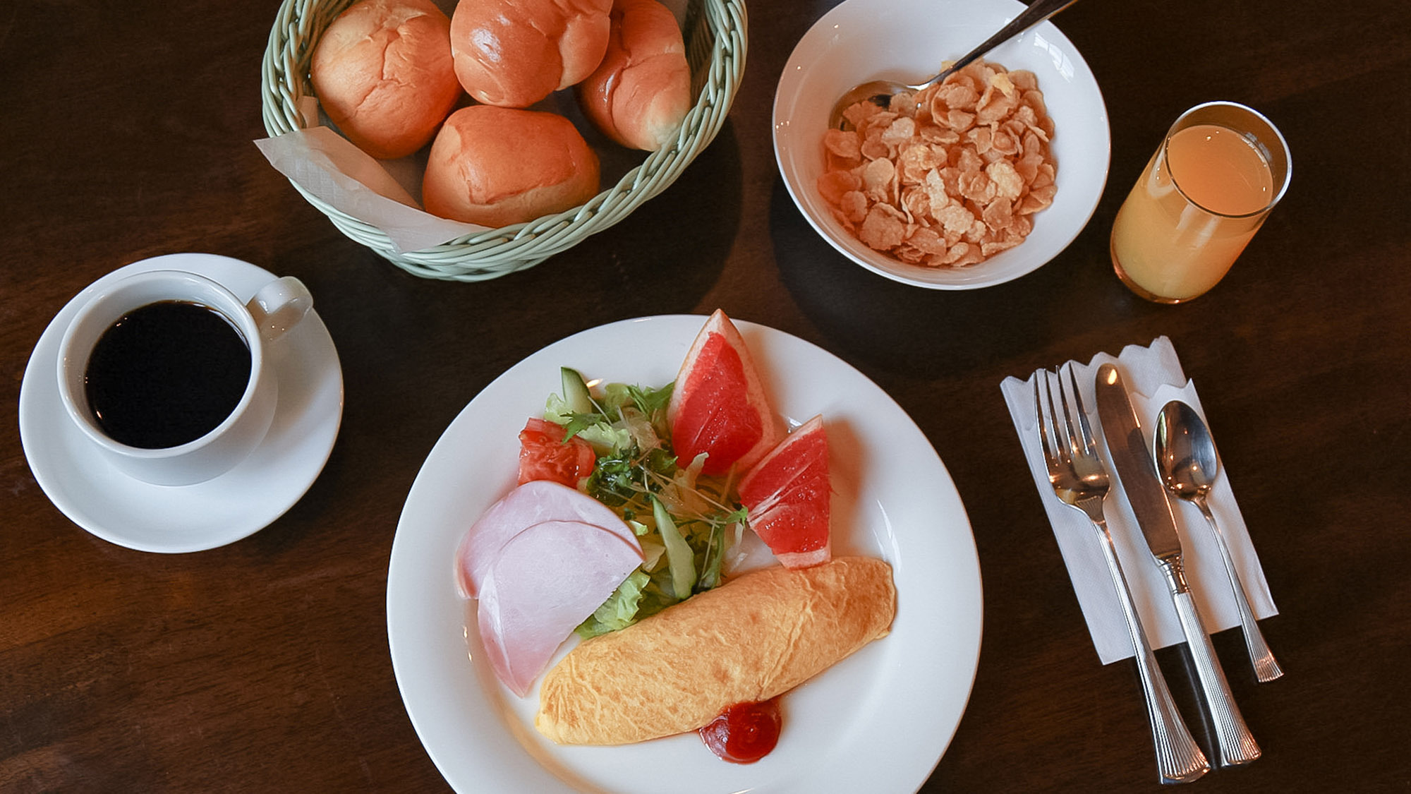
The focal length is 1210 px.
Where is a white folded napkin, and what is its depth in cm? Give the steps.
Location: (1127, 537)
Edge pixels: (1088, 362), (1184, 639)
Size in pixels = √((1184 − 1088)² + (639 − 362)²) = 293 px
Actual size ≈ 13.2 cm
Distance = focal length × actual size ÷ size in pixels = 1210 × 13.2 ÷ 293 = 54.5 cm
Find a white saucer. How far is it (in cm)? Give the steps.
Location: (206, 499)
Edge pixels: (34, 476), (341, 397)
Size in pixels = √((341 − 34)² + (476 − 397)²) = 317 px
Actual size ≈ 13.8 cm
Distance = focal length × actual size ÷ size in pixels = 1210 × 13.8 ÷ 317 = 52.7 cm
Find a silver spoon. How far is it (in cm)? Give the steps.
Location: (1195, 485)
Edge pixels: (1167, 403), (1271, 680)
Size in pixels = √((1271 − 1167)² + (680 − 403)²) = 296 px
Actual size ≈ 13.5 cm
Distance = focal length × actual size ÷ size in pixels = 1210 × 13.5 ÷ 296 = 55.2 cm
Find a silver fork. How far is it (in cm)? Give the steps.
Location: (1088, 497)
Edge pixels: (1043, 370), (1187, 780)
Size in pixels = √((1187 − 1043)² + (780 − 370)²) = 435 px
Actual size ≈ 19.7 cm
Distance = focal length × actual size ÷ size in pixels = 1210 × 19.7 ÷ 435 = 54.8 cm
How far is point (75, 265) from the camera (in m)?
0.570
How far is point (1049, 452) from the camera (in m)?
0.554
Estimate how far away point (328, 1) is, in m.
0.530
